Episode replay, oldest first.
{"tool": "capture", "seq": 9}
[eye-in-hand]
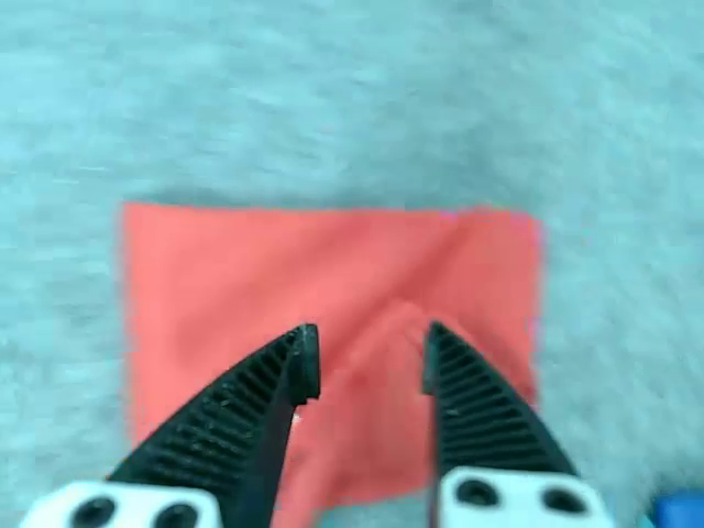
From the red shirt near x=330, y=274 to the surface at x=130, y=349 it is 88 millimetres.
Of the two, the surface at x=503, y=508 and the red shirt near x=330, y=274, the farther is the red shirt near x=330, y=274.
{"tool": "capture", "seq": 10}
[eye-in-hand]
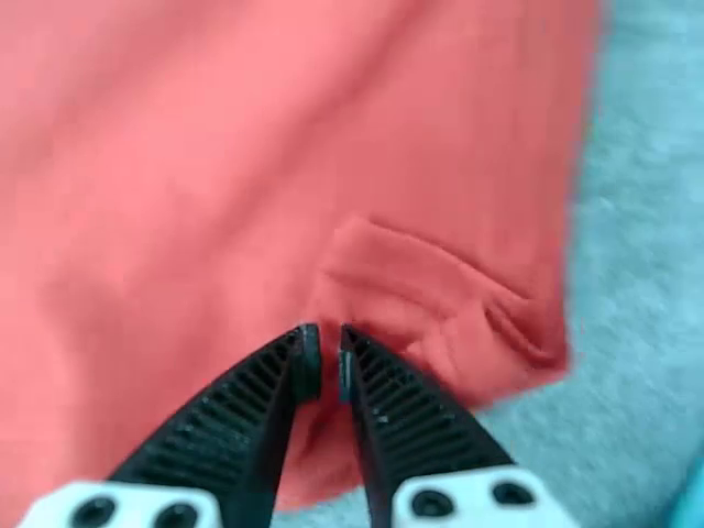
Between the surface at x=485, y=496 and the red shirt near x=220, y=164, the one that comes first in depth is the surface at x=485, y=496.
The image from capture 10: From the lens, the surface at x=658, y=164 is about 150 millimetres away.
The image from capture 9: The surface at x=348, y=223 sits 211 millimetres from the camera.
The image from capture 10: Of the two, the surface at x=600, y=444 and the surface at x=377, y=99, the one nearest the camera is the surface at x=377, y=99.
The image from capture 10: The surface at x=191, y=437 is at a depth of 89 millimetres.
